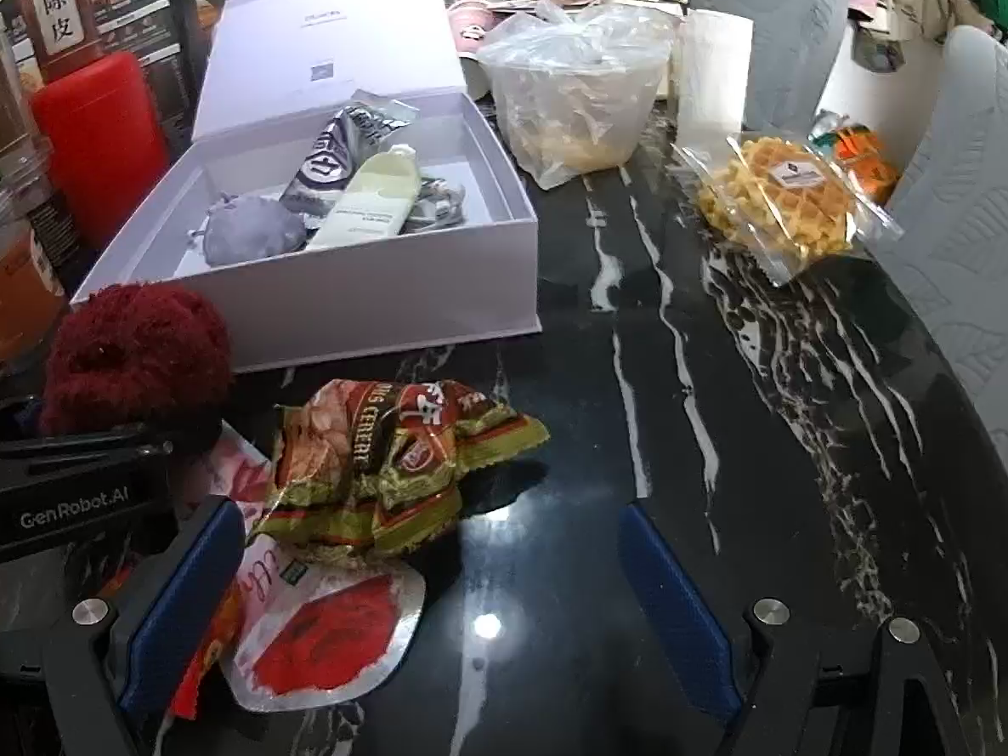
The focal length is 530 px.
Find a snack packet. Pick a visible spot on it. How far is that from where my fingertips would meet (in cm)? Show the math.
Where the fingertips would meet: at (435, 498), depth ≈ 12.9 cm
Snack packet: at (368, 462), depth ≈ 14.5 cm
Forward = object depth - fingertip depth = 14.5 - 12.9 = 1.6 cm
Right of the fingertips ≈ -1.9 cm
Down from the fingertips ≈ -0.6 cm
Distance = √(forward² + right² + down²) = √(1.6² + (-1.9)² + (-0.6)²) = 2.6 cm
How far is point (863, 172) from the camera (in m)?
1.285
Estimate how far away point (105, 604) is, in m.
0.069
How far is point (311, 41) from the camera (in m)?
0.391
